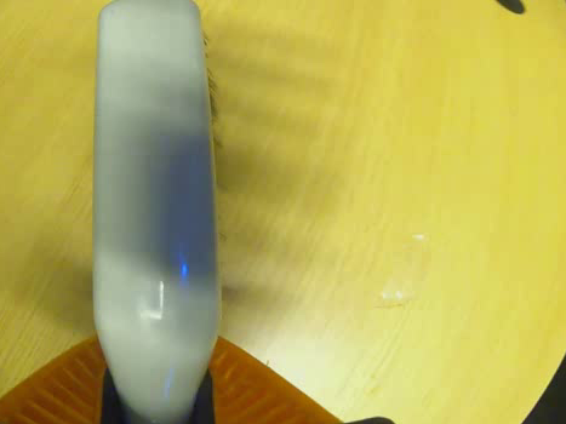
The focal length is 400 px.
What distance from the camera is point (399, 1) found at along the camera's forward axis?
0.27m

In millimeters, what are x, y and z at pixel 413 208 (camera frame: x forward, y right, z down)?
(242, 86, 0)

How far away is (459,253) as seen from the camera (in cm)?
24.4

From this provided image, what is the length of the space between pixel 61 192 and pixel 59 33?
139 mm

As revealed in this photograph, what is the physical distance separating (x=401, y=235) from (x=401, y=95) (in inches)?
4.19

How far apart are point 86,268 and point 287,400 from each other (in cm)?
14.7

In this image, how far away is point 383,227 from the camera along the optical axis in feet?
0.78

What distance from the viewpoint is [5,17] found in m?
0.21

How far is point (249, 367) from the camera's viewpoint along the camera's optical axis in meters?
0.12

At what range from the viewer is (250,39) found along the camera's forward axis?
23.7 centimetres

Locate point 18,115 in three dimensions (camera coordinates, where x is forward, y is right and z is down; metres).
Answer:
(0.197, -0.166, -0.070)

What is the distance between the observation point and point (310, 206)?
0.752ft

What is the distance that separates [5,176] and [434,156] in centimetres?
28.2

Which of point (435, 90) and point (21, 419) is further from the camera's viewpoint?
point (435, 90)

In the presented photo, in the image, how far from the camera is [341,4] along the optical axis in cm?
25.7

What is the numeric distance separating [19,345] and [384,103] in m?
0.29

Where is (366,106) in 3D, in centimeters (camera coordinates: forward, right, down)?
(24.6, 5.9, -7.6)

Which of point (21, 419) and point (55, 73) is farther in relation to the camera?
point (55, 73)

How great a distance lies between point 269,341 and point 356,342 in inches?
2.14

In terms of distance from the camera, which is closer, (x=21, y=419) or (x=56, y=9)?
(x=21, y=419)

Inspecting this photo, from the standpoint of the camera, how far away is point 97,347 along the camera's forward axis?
11.5 centimetres
